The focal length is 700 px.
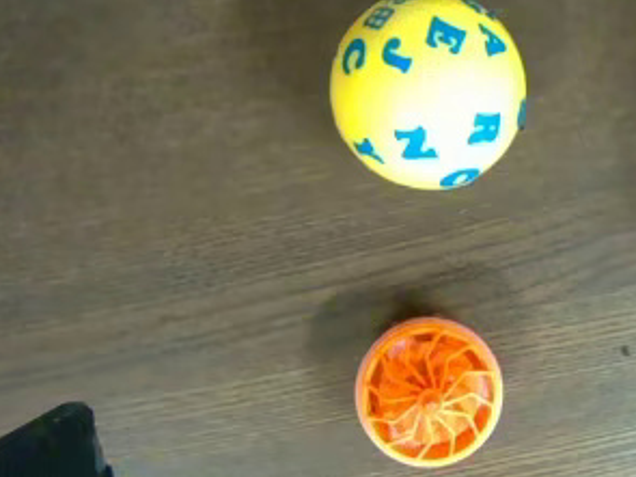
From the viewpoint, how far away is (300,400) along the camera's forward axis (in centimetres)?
27.8

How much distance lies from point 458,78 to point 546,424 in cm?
14.2

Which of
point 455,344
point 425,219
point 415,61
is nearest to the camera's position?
point 415,61

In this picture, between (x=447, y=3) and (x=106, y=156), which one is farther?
(x=106, y=156)

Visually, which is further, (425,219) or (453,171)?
(425,219)

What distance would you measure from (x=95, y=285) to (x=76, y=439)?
197 millimetres

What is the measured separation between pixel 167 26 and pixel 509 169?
145mm

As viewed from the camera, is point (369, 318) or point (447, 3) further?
point (369, 318)

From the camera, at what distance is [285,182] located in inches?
10.90

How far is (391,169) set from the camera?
225 millimetres

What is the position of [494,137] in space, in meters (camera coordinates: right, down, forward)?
(0.056, -0.032, 0.214)

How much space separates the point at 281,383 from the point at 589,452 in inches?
4.81

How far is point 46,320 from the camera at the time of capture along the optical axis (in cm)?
29.1

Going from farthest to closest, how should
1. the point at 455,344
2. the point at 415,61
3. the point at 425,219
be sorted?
the point at 425,219, the point at 455,344, the point at 415,61

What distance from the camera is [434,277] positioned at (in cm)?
26.9

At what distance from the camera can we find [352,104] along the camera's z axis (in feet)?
0.723

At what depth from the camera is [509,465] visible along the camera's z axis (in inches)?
10.52

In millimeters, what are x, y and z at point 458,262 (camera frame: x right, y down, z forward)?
(55, 9, 268)

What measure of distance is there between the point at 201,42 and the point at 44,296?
11.5 cm

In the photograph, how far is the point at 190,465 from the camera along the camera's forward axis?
28.4 cm

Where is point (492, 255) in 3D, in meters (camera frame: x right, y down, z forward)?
(0.068, 0.007, 0.266)

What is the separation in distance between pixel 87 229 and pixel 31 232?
2.1 centimetres

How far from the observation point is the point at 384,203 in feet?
0.891
